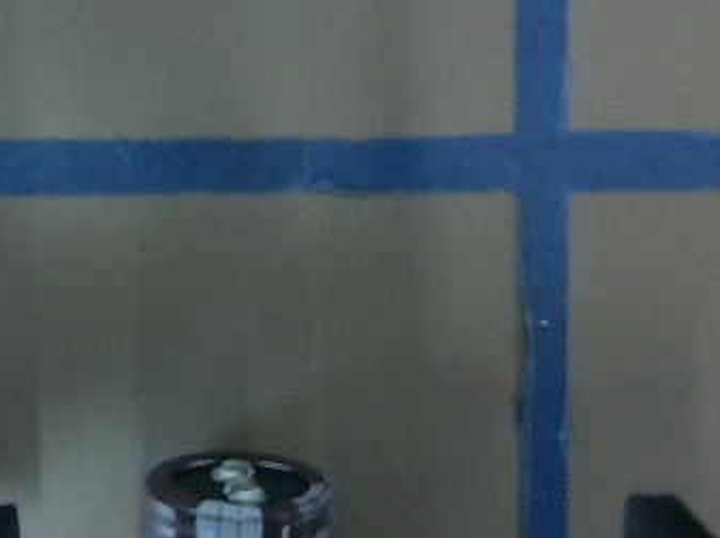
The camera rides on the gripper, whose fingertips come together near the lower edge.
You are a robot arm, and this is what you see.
Robot, how far up or down in your own frame do you need to shift to line up with the capacitor at pixel (238, 519), in centimeters?
Answer:
up by 0.9
Figure out whether the capacitor at pixel (238, 519) lies left or right of the hand.
Answer:
left
